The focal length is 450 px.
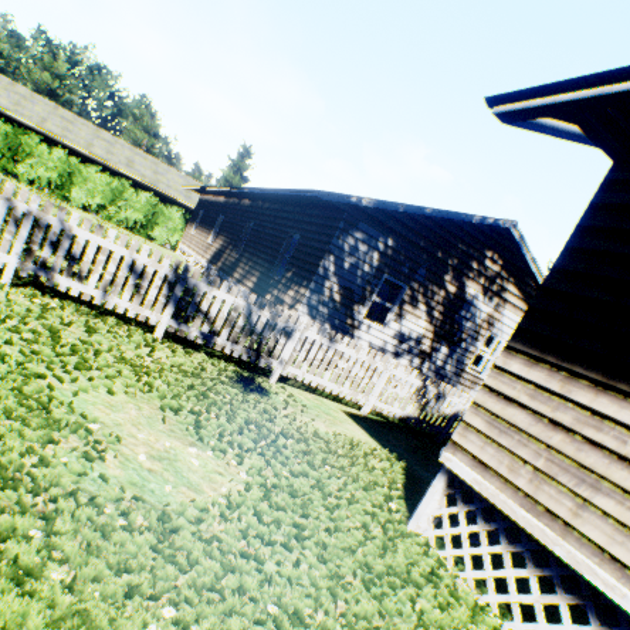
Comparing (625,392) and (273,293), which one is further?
(273,293)

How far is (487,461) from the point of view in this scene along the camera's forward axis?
476 cm

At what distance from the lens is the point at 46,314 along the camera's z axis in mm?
6253

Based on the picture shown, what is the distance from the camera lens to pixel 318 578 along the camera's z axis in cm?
343

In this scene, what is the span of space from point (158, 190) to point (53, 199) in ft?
31.1

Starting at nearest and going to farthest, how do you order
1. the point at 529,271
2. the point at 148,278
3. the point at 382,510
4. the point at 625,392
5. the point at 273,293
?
the point at 625,392, the point at 382,510, the point at 148,278, the point at 273,293, the point at 529,271

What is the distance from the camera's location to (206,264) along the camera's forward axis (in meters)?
23.5

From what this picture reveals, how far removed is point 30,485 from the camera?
275 centimetres

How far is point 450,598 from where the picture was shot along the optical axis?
405cm

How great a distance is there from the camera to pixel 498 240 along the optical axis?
620 inches

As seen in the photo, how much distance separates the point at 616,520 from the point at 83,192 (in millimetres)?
31831

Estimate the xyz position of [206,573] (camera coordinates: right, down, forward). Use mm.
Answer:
(-707, 1688, 2752)

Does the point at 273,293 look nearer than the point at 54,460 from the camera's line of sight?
No

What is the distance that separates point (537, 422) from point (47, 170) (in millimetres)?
31731

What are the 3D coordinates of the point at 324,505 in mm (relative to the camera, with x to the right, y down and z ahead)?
(88, 2046, 4700)

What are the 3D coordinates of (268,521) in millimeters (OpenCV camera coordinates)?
(-418, 1852, 3879)

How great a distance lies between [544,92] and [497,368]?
2.62m

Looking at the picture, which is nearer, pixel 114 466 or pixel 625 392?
pixel 114 466

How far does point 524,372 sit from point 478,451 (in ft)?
3.11

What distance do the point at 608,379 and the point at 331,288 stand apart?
381 inches

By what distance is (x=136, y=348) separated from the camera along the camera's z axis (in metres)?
6.67

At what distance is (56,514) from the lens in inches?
99.7

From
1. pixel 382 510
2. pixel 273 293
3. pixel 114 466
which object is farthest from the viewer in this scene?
pixel 273 293
